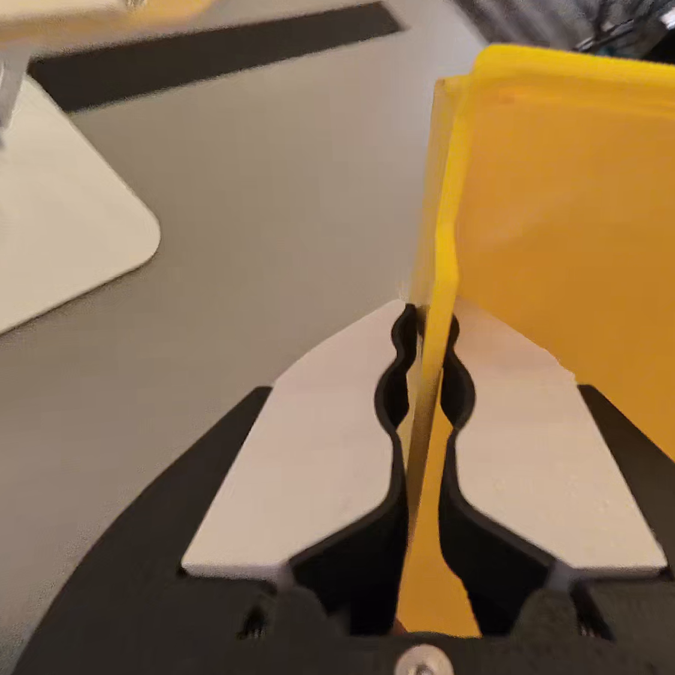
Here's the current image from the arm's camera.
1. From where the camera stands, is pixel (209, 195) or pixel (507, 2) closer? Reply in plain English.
That's pixel (209, 195).
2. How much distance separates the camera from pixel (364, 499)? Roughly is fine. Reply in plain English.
Somewhere near 3 inches.
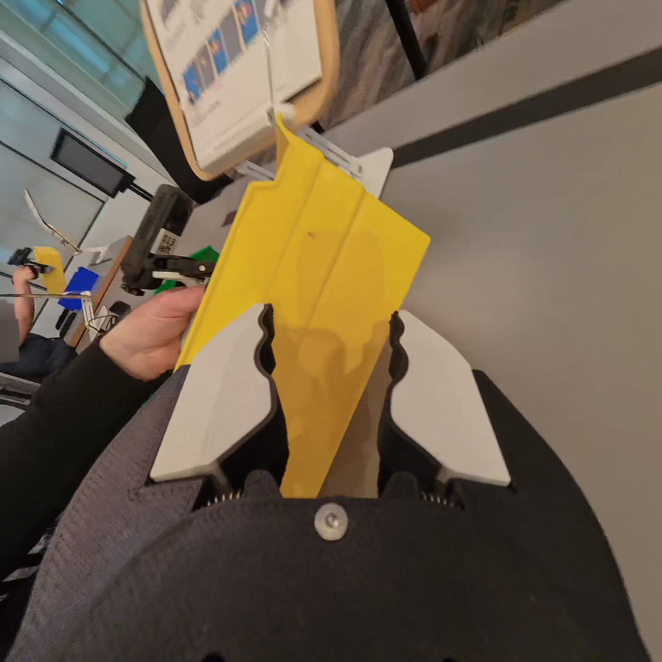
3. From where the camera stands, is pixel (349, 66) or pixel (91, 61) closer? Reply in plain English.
That's pixel (349, 66).
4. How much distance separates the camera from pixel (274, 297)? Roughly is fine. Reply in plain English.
Somewhere near 6 inches.
